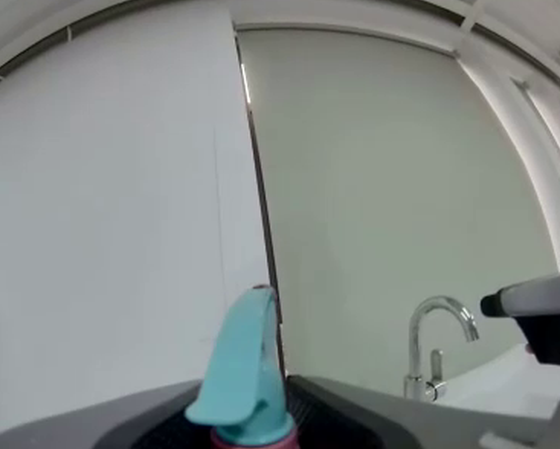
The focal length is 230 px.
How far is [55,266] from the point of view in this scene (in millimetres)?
415

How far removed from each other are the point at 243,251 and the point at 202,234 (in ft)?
0.328

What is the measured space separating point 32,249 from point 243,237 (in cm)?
60.5

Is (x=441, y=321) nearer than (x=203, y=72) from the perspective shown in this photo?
Yes

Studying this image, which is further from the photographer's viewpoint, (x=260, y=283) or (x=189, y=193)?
(x=189, y=193)

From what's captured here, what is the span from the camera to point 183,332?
399 mm

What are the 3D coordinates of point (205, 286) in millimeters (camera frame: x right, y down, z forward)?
(-153, 125, 441)

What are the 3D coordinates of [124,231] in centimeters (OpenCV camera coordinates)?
(-36.5, 0.5, 47.0)

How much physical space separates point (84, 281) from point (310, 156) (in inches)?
30.36

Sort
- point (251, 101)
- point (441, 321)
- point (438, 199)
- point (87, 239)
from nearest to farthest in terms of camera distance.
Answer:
point (87, 239) < point (441, 321) < point (438, 199) < point (251, 101)

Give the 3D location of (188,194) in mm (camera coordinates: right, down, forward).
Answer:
(-214, -76, 520)

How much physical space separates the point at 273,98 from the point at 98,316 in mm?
961

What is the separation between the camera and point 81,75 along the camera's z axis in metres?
0.726

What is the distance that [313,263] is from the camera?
653mm

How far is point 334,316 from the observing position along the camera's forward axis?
600mm

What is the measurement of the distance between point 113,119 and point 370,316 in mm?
993

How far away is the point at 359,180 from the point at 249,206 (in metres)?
0.442

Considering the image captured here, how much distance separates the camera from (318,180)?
0.764 m

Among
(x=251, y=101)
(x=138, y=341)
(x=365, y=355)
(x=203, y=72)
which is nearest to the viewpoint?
(x=138, y=341)

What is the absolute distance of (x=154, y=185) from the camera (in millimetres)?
524

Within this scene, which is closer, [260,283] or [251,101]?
[260,283]

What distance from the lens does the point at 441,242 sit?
0.738 metres

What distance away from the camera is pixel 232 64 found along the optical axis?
739 millimetres
